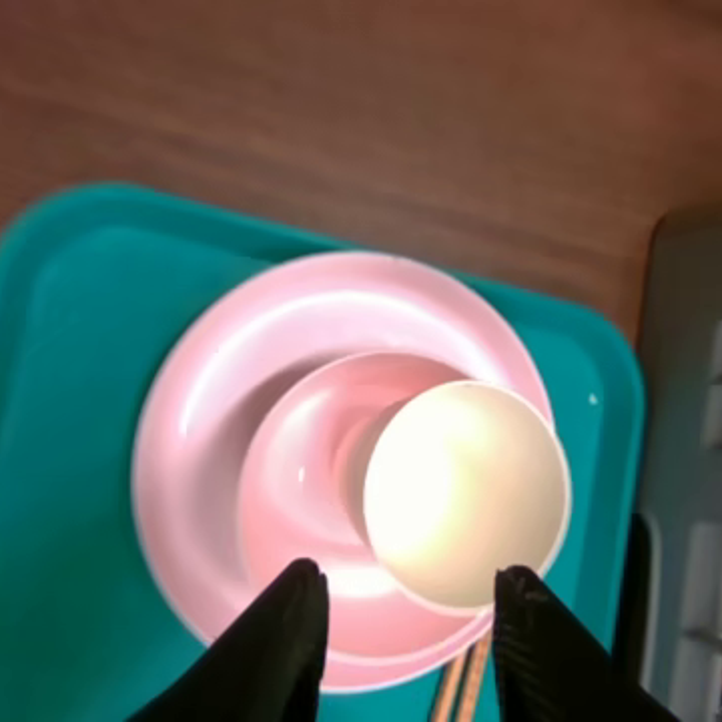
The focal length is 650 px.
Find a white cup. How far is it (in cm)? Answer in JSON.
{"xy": [466, 482], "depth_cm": 30.7}
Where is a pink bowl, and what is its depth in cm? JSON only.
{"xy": [305, 460], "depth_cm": 28.1}
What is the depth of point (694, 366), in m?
0.318
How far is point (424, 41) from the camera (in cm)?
32.9
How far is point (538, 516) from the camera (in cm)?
27.7
